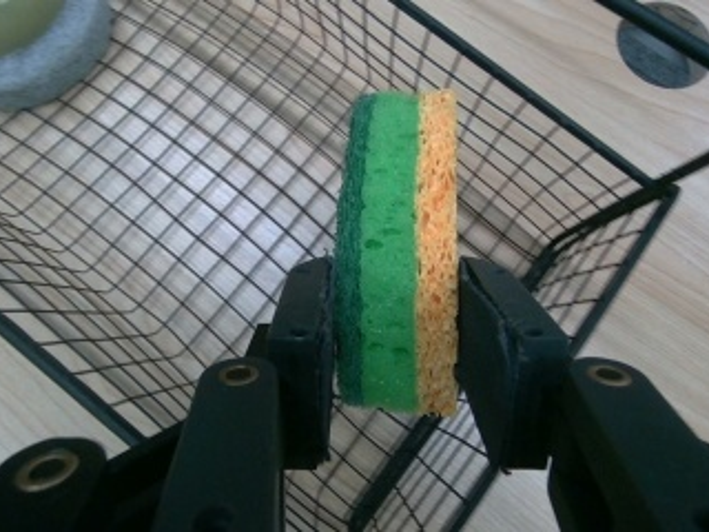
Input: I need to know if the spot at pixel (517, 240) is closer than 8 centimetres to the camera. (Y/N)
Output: N
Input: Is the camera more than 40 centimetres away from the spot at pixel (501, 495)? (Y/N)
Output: N
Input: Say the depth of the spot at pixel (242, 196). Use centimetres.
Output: about 21.1 centimetres
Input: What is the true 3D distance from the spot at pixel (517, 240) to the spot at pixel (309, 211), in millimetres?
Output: about 92 millimetres
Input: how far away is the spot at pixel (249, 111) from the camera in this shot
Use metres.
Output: about 0.220 metres
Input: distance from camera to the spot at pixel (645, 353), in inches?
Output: about 8.0 inches
